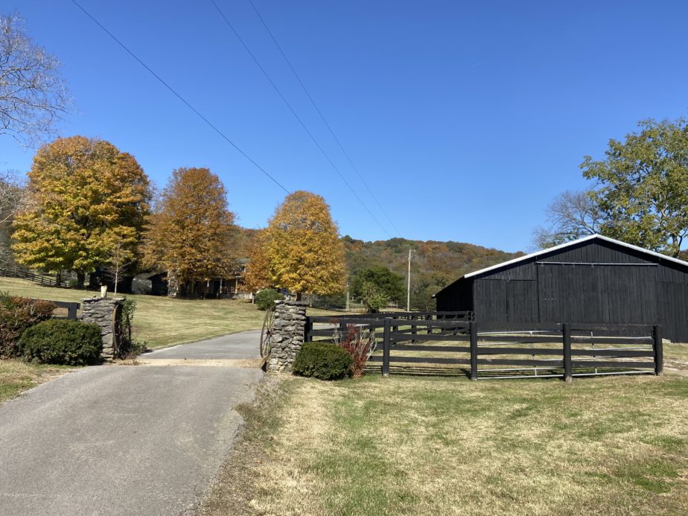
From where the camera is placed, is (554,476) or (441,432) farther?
(441,432)

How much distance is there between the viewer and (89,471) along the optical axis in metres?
5.23

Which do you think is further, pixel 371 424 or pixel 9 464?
pixel 371 424

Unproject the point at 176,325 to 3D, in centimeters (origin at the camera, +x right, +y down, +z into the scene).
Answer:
(-901, 366, 2606)

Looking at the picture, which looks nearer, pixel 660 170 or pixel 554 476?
pixel 554 476

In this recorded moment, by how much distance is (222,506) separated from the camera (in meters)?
4.65

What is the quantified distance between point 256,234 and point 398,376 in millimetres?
45766

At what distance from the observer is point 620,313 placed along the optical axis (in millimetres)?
22550

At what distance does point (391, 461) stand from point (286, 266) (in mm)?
38567

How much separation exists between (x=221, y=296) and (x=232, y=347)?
45.9 metres

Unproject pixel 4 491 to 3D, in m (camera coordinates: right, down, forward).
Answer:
(-3.26, 2.25, 4.71)

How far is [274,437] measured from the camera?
22.7ft

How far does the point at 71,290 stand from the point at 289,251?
18532mm

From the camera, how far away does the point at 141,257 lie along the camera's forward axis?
49102 millimetres

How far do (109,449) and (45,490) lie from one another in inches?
43.5

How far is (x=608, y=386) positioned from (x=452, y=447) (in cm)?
572

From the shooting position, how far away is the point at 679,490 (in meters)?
4.87

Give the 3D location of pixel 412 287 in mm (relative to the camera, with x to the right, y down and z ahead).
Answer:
(11021, 4652, 76023)

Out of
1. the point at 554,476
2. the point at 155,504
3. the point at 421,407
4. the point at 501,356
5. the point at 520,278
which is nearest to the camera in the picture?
the point at 155,504

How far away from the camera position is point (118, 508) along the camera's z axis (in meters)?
4.46

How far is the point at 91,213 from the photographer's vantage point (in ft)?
141

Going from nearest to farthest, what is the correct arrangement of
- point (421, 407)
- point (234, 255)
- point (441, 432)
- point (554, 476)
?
1. point (554, 476)
2. point (441, 432)
3. point (421, 407)
4. point (234, 255)

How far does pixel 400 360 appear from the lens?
1196 cm
